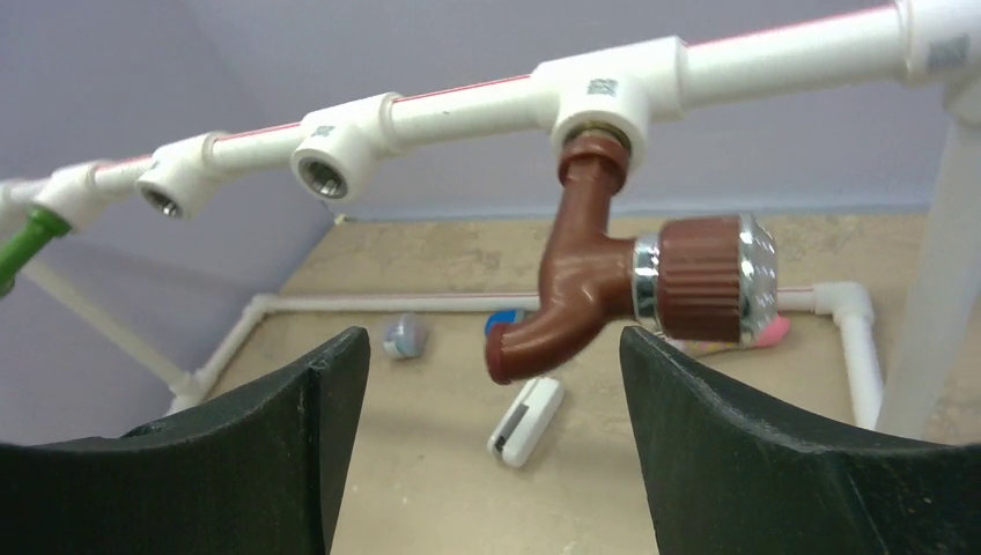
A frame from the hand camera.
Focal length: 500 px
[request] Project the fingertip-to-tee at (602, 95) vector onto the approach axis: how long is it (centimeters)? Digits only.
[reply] 9.5
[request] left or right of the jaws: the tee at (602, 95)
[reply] right
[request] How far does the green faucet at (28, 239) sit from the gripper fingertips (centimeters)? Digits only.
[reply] 43.2
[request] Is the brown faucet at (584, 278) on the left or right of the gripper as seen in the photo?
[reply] right
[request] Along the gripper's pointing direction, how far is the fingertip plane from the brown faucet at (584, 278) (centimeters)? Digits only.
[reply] 1.7
